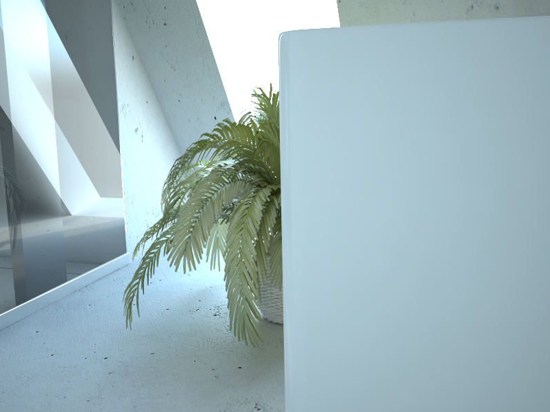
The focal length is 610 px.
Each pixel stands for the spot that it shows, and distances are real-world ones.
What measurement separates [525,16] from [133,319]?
6.63 ft

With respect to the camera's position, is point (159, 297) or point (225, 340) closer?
point (225, 340)

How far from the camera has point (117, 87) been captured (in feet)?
9.79

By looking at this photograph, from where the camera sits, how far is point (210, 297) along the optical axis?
2621mm

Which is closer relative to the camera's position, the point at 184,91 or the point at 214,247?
the point at 214,247

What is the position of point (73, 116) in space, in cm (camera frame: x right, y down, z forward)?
(-88, -39, 267)

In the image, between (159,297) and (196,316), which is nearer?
(196,316)

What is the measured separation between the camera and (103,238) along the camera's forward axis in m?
2.93

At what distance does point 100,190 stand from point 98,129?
0.29m

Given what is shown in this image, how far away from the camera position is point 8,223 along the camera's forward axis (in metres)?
2.33

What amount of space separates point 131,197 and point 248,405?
1.68 m

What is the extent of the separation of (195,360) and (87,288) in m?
0.96

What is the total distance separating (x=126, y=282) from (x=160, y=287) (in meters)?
0.19

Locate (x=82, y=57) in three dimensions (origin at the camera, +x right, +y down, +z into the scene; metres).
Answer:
(-0.86, -0.67, 2.71)

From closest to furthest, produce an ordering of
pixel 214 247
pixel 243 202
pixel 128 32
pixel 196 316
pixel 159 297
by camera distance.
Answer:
pixel 243 202, pixel 196 316, pixel 159 297, pixel 214 247, pixel 128 32

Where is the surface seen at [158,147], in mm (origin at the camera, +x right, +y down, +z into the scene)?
(-653, -330, 3393)

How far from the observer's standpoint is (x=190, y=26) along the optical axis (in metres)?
2.94

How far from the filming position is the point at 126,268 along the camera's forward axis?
308 cm

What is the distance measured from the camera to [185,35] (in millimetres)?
2990

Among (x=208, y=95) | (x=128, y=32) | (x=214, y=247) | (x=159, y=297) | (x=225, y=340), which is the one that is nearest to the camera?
(x=225, y=340)

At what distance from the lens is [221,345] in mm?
2126

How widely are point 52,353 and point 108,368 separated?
0.85 feet

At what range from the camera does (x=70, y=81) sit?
2636mm
